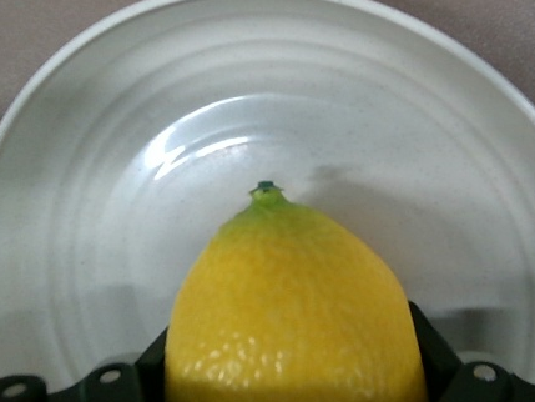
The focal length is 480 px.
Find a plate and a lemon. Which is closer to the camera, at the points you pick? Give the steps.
Plate: at (207, 90), depth ≈ 14.8 cm
Lemon: at (291, 342), depth ≈ 9.6 cm
Comparison: 9.6 < 14.8
Answer: lemon
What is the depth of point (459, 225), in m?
0.138
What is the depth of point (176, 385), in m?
0.100
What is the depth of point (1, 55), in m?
0.173
